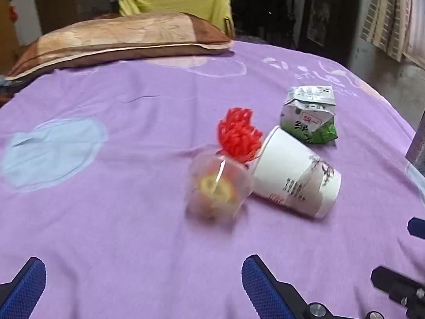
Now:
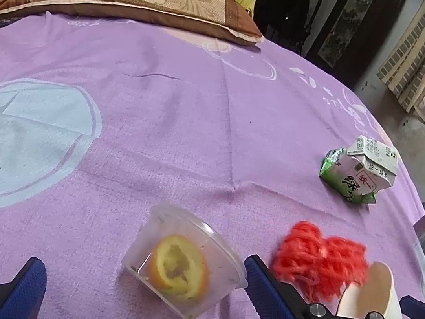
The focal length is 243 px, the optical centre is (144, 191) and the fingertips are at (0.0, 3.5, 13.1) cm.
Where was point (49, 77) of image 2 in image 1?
[70, 115]
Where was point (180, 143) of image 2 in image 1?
[158, 133]
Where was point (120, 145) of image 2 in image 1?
[120, 142]
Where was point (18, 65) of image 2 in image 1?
[46, 112]
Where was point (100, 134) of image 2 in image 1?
[107, 139]
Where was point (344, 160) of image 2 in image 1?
[285, 110]
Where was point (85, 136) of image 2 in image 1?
[98, 142]
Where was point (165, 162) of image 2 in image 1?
[148, 144]
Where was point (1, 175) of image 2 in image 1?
[50, 171]
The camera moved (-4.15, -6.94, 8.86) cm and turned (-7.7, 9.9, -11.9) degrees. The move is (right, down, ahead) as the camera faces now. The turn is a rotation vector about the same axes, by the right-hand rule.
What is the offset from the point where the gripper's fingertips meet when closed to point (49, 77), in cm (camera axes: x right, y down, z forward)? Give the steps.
In image 1: (70, 115)
Lens distortion: too large to triangulate
Estimated depth ≈ 21.7 cm
Right of the camera ≈ -9.8 cm
Down from the camera ≈ -11.8 cm
Offset = (right, down, depth) - fingertips = (-9.8, -11.8, 21.7) - (0.0, 3.5, 13.1) = (-9.8, -15.3, 8.6) cm
Between the fingers? no
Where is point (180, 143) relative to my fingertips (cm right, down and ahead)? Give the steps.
In image 1: (158, 133)
Lens distortion: small
Corrected for the turn = (158, 133) rotated by (7.7, -9.9, 11.9) degrees = (132, 97)
Disparity in x = 132 - 180 = -48 px
Pixels from centre = 132 - 144 = -12 px
Depth = (focal length × move right - pixels from centre × move ahead) / disparity = (243 × (-4.15) - (-12) × 8.86) / (-48) = (-1008.45 - (-106.32)) / (-48) = -902.13 / (-48) = 18.8 cm
Right of the camera = (x - centre x) × depth / focal length = (180 - 144) × 18.8 / 243 = 2.8 cm
Down from the camera = (y - centre y) × depth / focal length = (143 - 191) × 18.8 / 243 = -3.7 cm
Offset = (right, down, depth) - fingertips = (2.8, -3.7, 18.8) - (0.0, 3.5, 13.1) = (2.8, -7.2, 5.7) cm
Between the fingers? no
